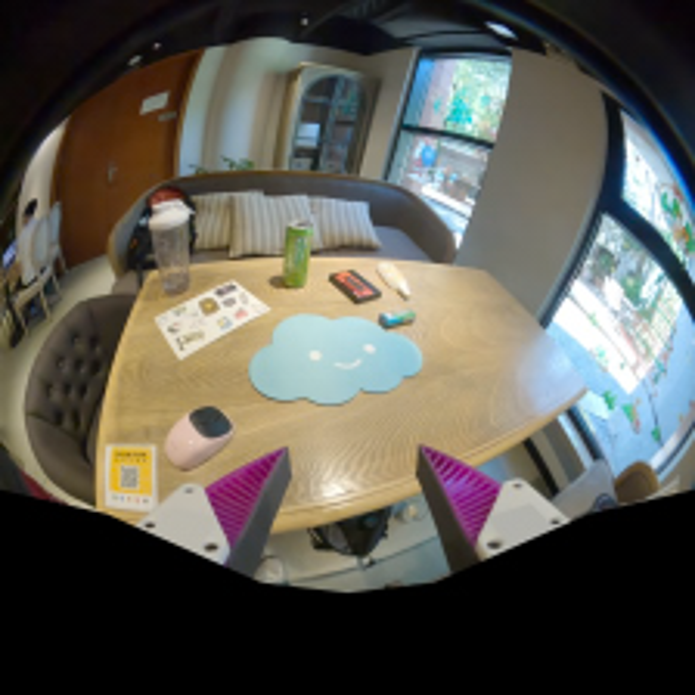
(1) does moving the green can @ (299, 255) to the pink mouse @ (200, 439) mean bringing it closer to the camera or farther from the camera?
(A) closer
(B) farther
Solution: (A) closer
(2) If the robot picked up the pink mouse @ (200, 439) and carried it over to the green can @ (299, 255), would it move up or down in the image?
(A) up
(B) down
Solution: (A) up
